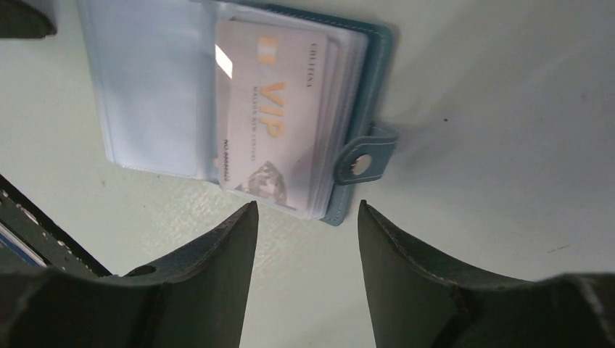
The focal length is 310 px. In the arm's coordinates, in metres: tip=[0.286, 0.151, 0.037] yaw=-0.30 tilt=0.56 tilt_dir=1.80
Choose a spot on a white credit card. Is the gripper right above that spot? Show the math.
White credit card: at (270, 56)
Going straight down, the gripper lands at: (313, 199)
Offset right in the picture ~ -0.021 m
Offset up in the picture ~ 0.068 m
Picture right, in the arm's axes = (cos(yaw), sin(yaw)) = (cos(-0.30), sin(-0.30)) = (0.955, -0.296)
Picture up, in the arm's axes = (-sin(yaw), cos(yaw)) = (0.296, 0.955)
Move = offset right * picture right + offset up * picture up = -0.021 * (0.955, -0.296) + 0.068 * (0.296, 0.955) = (0.000, 0.071) m
Target = tip + move = (0.286, 0.151) + (0.000, 0.071) = (0.286, 0.222) m
Distance to move = sqrt(0.000**2 + 0.071**2) = 0.071 m
Lined up (within 0.02 m)? 0.071 >= 0.02, so no
